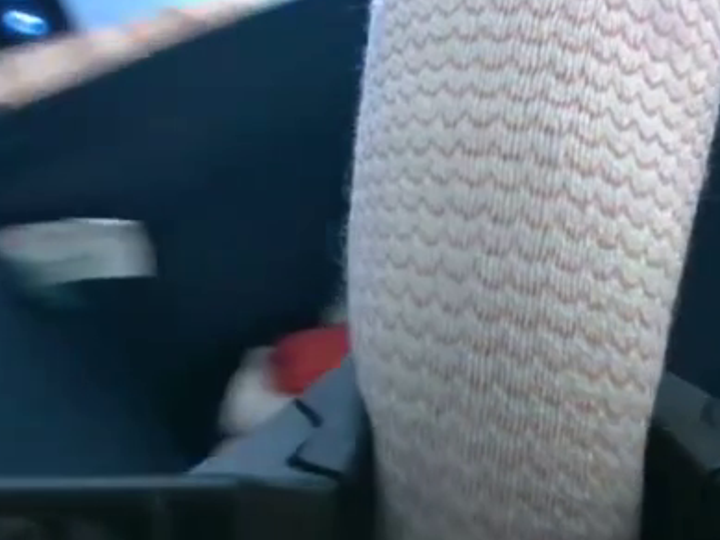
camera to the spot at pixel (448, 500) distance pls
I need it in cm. About 6.8 centimeters.
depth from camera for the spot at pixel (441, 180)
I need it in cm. About 6.6 centimeters.
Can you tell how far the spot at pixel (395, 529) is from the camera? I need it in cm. About 7.3 centimeters.
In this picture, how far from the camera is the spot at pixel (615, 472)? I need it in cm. About 6.5 centimeters.
